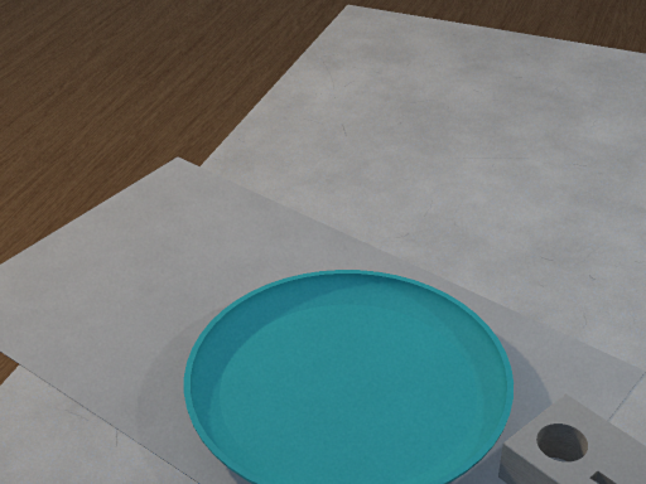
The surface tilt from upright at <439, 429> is 90°.
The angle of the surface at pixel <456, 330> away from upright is 63°.
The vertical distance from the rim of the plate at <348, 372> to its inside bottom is 0.015 metres.
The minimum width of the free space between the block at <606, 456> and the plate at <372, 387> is 0.008 metres.
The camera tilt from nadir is 53°.
